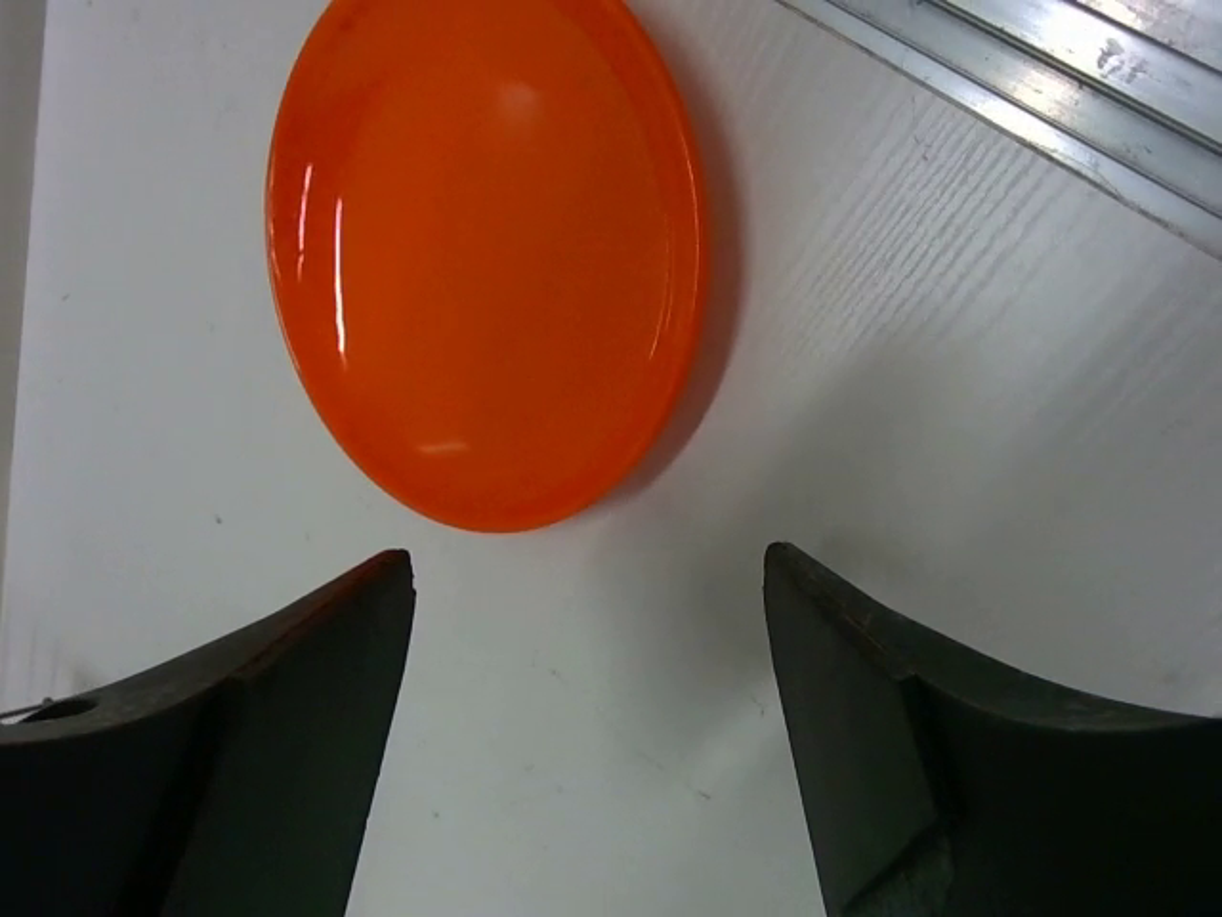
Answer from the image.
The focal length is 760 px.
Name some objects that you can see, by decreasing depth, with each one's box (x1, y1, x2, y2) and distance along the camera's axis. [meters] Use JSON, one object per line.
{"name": "orange plate", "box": [267, 0, 706, 531], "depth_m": 0.201}
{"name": "silver metal rail", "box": [777, 0, 1222, 258], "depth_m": 0.134}

